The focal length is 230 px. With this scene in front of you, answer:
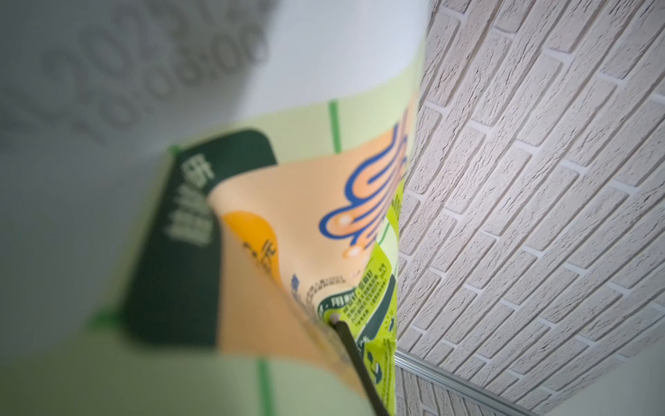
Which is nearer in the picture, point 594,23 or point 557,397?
point 594,23

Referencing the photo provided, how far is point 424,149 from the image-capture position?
492 mm

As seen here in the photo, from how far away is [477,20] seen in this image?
1.332ft

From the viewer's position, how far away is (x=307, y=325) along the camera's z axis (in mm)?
75

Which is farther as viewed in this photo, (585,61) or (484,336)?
(484,336)

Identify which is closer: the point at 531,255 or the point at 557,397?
the point at 531,255

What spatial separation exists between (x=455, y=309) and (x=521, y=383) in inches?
13.07

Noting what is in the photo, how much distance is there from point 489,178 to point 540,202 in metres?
0.116

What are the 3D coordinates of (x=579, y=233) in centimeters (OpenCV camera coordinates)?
(55.2, 5.8, 49.6)

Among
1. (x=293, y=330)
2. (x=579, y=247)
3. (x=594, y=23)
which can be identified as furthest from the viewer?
(x=579, y=247)

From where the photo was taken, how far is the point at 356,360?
2.96 inches

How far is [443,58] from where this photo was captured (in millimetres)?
434

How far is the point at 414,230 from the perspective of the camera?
1.835 ft

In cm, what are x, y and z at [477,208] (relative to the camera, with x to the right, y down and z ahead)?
(34.7, 0.9, 51.6)

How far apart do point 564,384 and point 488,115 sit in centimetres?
75.4

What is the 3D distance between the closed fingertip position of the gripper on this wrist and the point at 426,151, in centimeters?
48.0

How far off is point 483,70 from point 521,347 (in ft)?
2.196

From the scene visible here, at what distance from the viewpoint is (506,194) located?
0.495m

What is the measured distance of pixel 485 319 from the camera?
2.017ft

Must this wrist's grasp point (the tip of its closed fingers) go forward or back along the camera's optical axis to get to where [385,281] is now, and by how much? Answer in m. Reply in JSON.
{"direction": "forward", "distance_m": 0.022}

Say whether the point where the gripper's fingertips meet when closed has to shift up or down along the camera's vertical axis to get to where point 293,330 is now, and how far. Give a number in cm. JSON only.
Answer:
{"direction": "up", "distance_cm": 1.7}

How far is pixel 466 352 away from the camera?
0.668 metres

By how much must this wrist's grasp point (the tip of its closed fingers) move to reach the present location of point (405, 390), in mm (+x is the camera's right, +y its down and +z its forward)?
(237, 438, 562)

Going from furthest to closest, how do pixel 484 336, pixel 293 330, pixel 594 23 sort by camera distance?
pixel 484 336, pixel 594 23, pixel 293 330

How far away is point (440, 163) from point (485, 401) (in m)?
0.705

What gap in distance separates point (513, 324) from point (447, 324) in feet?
0.519

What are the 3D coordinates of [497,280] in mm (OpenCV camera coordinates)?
(430, 174, 568)
